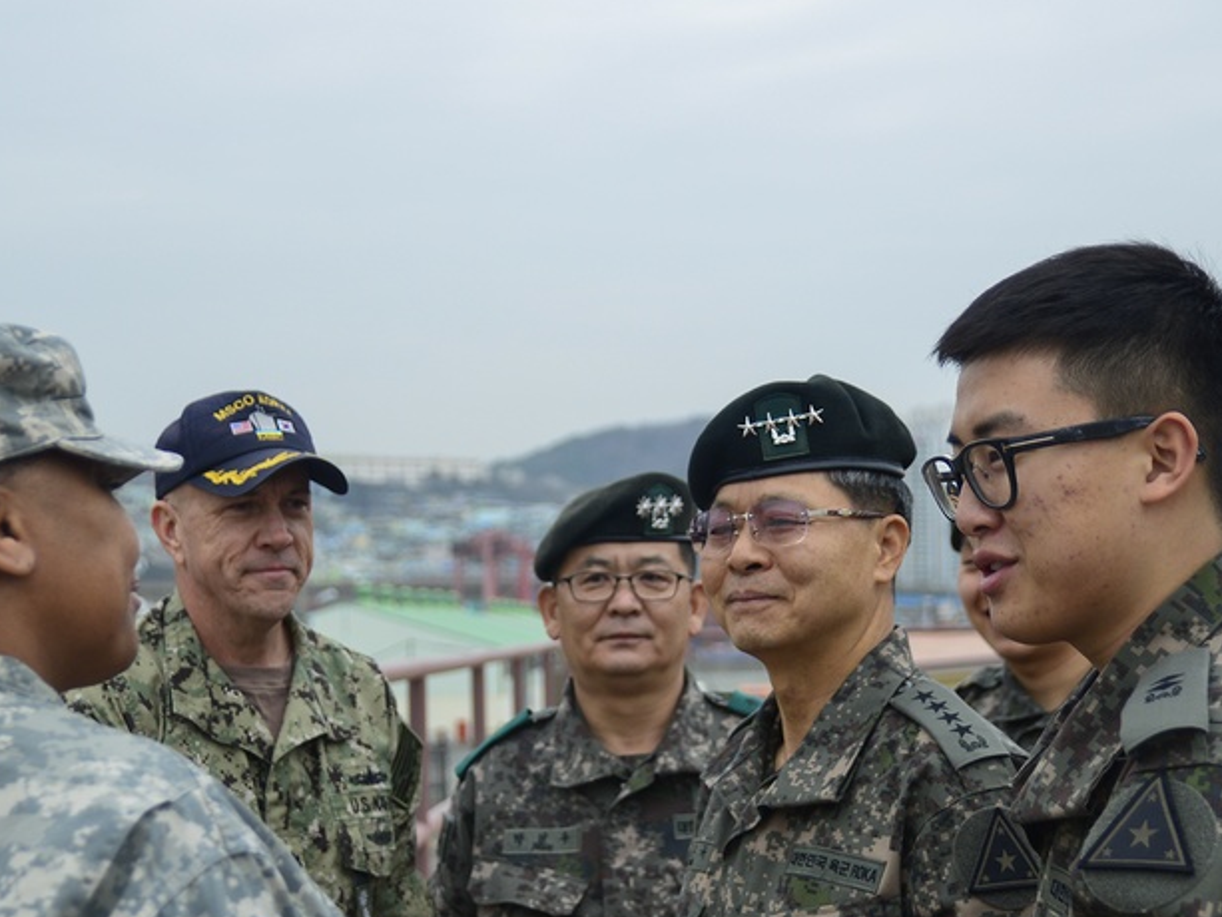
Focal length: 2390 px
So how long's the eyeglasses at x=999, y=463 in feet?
0.5 ft

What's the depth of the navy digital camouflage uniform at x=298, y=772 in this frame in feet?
7.5 ft

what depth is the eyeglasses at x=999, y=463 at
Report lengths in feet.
5.1 ft

